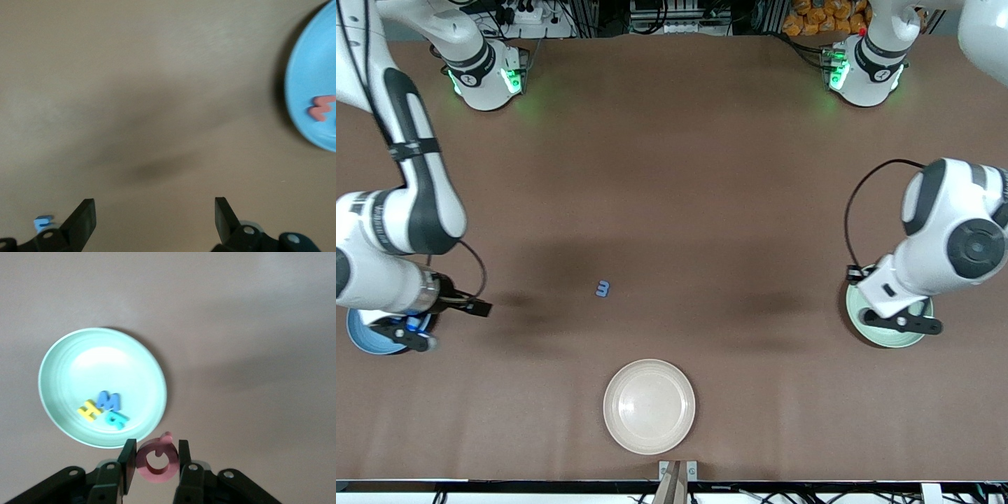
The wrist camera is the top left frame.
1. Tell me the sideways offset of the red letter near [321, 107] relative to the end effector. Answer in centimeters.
right: 20.7 centimeters
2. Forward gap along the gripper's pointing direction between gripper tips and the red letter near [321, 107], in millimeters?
101 millimeters
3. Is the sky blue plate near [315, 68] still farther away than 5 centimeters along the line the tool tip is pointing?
yes
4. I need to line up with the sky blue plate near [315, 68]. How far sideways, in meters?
right: 0.195 meters
